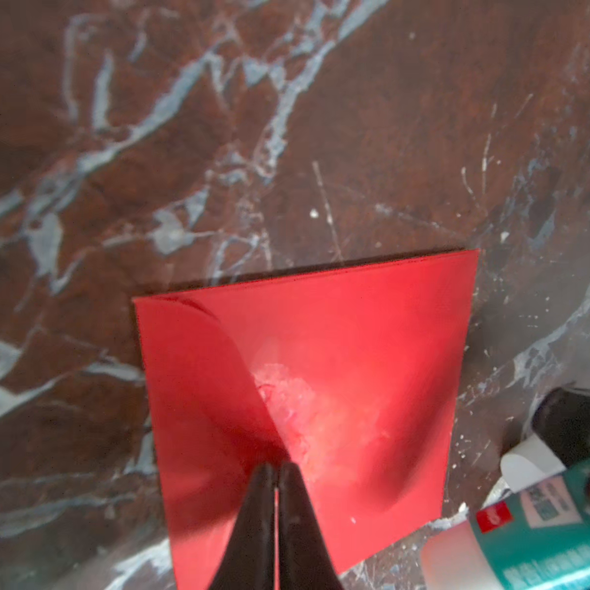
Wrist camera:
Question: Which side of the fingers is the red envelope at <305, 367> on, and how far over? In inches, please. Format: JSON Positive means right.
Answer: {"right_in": 0.3}

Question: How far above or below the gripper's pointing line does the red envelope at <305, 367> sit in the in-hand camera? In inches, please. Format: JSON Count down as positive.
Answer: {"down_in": -1.1}

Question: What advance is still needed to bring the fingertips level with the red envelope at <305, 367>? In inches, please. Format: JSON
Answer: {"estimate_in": 0.5}

